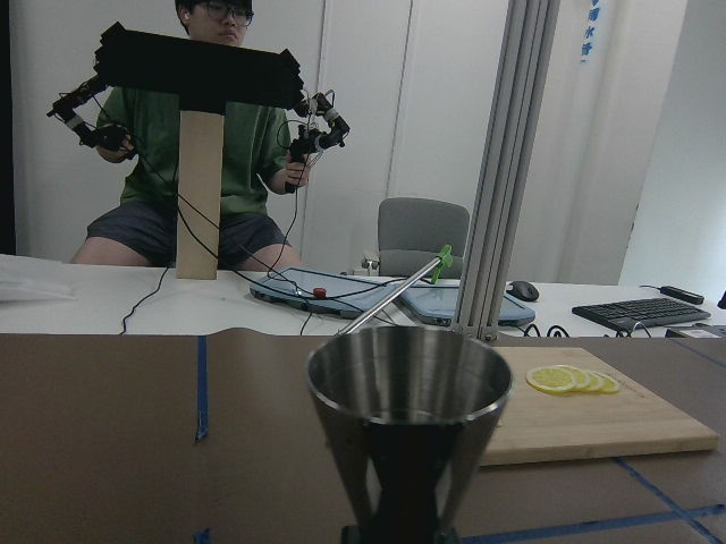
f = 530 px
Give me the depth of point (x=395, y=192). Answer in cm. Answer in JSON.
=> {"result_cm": 278.1}
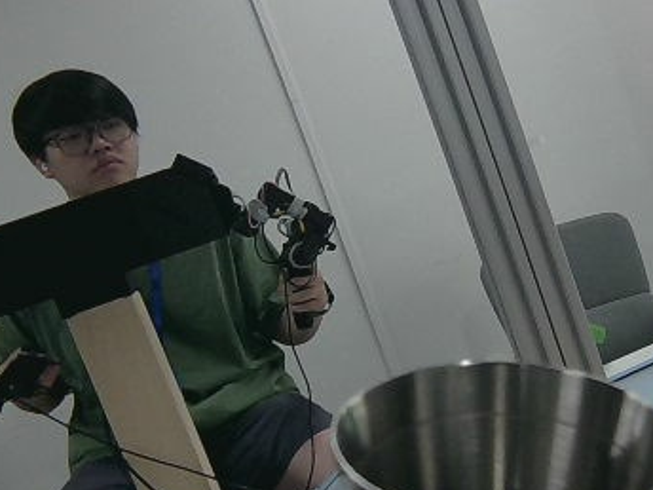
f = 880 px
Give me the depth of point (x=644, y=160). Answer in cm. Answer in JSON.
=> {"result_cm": 277.3}
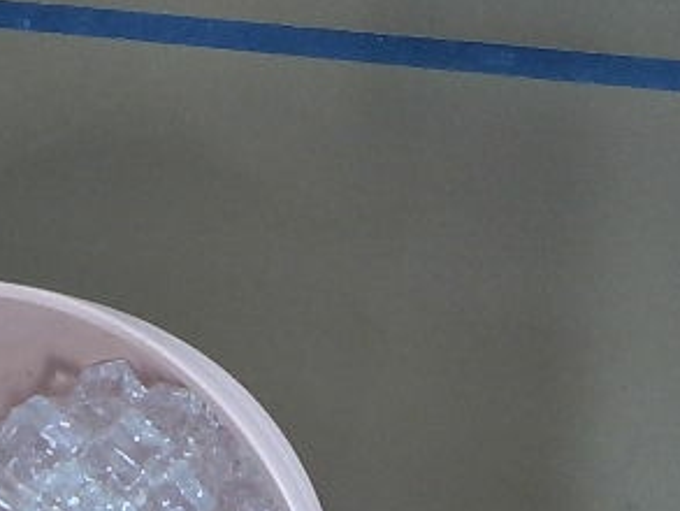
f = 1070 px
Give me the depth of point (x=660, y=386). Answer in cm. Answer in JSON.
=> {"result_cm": 34.0}
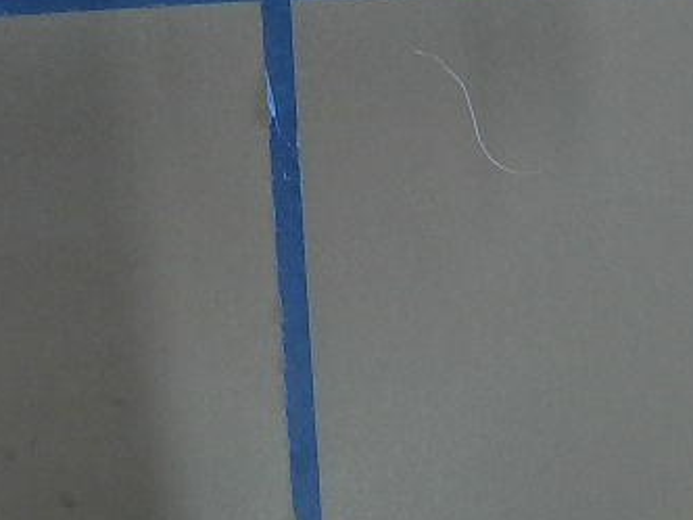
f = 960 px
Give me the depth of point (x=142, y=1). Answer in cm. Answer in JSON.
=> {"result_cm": 32.1}
